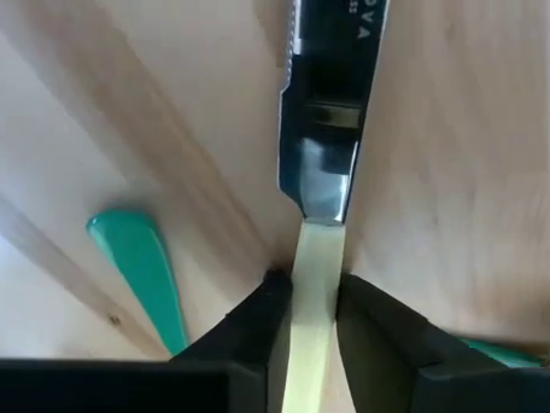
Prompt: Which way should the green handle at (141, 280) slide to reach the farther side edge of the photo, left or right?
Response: right

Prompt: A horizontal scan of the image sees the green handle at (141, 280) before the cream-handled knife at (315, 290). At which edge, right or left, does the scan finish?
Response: right

